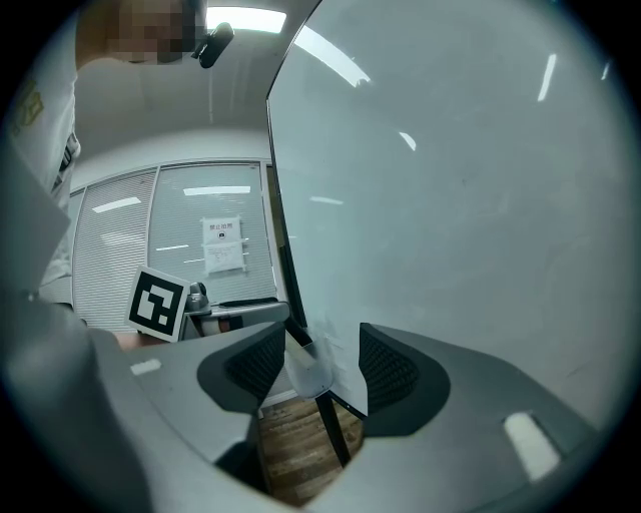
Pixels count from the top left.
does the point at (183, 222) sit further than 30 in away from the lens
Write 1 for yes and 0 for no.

1

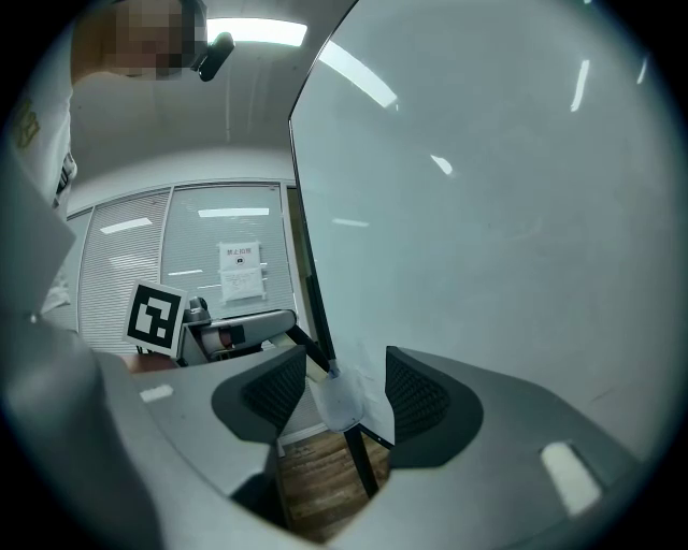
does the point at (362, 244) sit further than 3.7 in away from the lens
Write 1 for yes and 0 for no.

1

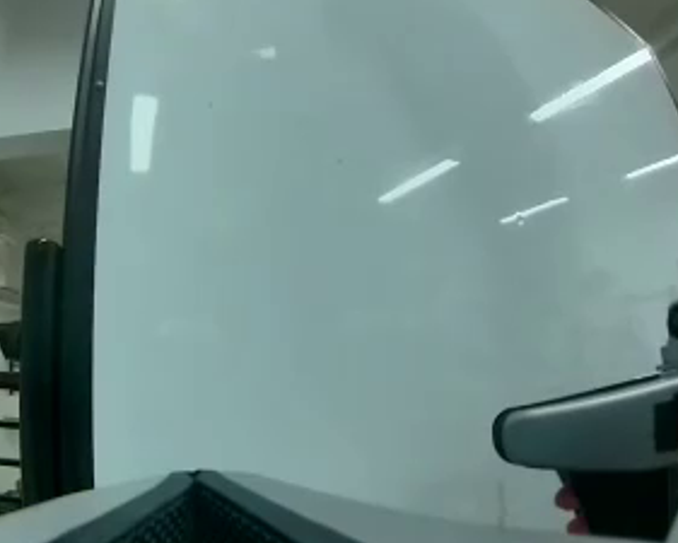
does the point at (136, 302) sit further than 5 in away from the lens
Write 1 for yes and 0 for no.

1

